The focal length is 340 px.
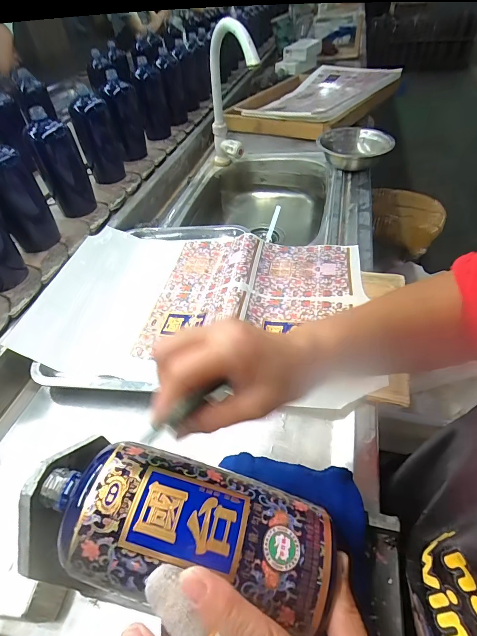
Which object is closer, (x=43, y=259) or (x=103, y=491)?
(x=103, y=491)

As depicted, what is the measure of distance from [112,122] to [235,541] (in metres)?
0.922

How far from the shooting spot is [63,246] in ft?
2.084

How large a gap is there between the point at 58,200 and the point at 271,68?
1.282m

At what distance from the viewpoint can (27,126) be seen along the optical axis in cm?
60.6

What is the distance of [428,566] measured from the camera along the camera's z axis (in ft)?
0.679

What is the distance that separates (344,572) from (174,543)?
4.17 inches

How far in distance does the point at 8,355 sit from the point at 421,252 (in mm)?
1056

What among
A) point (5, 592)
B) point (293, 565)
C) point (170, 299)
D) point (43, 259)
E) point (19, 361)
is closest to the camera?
point (293, 565)

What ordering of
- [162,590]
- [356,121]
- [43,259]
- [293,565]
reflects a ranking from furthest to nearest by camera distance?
1. [356,121]
2. [43,259]
3. [293,565]
4. [162,590]

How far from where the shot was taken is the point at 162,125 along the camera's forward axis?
1017 millimetres

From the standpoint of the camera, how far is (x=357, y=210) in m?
0.653

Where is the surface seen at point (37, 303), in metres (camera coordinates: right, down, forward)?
(-0.305, -0.021, 0.515)

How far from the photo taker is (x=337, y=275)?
0.519m

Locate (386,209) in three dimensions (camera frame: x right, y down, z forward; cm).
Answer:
(49.4, -36.3, 113.6)

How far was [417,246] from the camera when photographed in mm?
1016

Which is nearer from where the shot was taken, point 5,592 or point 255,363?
point 255,363

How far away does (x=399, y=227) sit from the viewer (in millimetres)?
1052

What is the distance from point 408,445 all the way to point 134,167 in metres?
0.865

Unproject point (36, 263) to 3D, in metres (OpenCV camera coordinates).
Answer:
(-0.359, -0.096, 0.603)

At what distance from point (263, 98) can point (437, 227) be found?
1152mm

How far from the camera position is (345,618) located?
0.193 meters

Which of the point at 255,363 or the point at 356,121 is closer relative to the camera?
the point at 255,363
